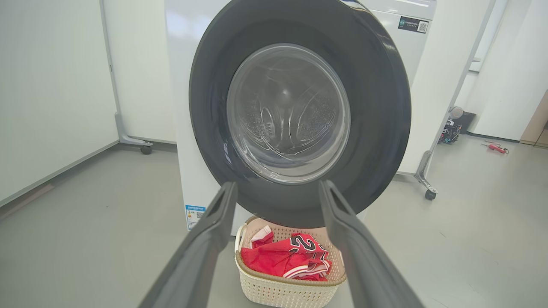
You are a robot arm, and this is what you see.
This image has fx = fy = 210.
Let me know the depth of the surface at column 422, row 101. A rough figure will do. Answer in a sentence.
Along the camera's viewing axis, the surface at column 422, row 101 is 1.16 m out.
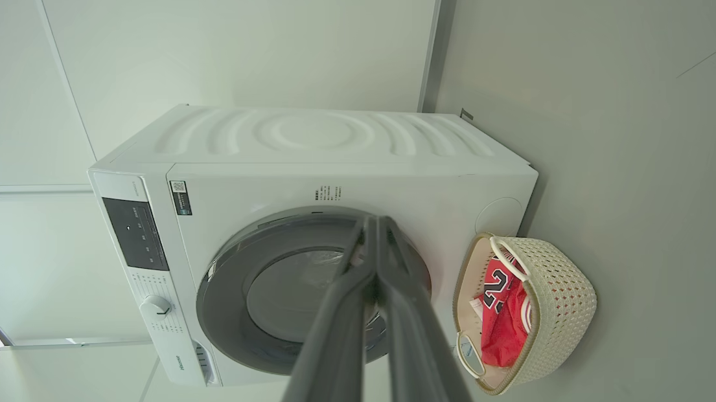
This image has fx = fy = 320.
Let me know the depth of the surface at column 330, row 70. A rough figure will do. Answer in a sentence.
Along the camera's viewing axis, the surface at column 330, row 70 is 1.13 m out.
